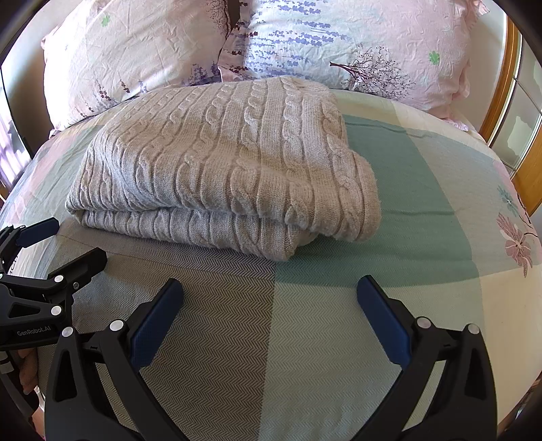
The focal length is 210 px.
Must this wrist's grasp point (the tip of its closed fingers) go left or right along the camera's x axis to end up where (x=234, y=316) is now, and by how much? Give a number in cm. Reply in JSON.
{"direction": "left", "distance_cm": 2.0}

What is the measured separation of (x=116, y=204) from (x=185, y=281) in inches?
2.87

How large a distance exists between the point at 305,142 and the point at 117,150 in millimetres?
121

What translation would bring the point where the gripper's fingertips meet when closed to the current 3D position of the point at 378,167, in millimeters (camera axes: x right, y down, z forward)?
(97, -85, 38)

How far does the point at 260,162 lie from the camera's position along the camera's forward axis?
10.7cm

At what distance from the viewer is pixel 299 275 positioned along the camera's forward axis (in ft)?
0.377

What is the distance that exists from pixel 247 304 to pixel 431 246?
0.135m

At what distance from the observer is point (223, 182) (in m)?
0.097

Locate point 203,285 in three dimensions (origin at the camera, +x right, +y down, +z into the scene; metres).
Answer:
(-0.039, 0.037, 0.112)

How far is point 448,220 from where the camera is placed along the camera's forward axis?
13.3 cm

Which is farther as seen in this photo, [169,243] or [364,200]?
[169,243]

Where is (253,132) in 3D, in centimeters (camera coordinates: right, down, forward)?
(-1.1, -5.7, 12.6)

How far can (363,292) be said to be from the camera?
0.326ft

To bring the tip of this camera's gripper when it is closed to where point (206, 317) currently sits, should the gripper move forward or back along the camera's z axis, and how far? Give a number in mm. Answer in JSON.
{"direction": "back", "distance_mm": 27}

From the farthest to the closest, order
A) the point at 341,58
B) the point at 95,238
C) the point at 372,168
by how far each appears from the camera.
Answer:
the point at 341,58 > the point at 372,168 > the point at 95,238

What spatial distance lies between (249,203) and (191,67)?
318 millimetres

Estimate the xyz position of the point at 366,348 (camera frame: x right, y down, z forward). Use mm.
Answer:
(51, 68, 88)

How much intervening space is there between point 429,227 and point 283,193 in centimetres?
12.6

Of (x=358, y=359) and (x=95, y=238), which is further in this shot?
(x=95, y=238)

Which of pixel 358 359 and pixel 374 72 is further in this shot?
pixel 374 72

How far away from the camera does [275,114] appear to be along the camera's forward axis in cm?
13.1

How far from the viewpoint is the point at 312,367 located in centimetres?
8.5

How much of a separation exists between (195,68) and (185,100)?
0.643 feet

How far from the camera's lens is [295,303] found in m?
0.105

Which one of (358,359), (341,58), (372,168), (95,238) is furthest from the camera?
(341,58)

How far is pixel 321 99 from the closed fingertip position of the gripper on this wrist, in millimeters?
134

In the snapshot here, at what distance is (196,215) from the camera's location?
0.114 m
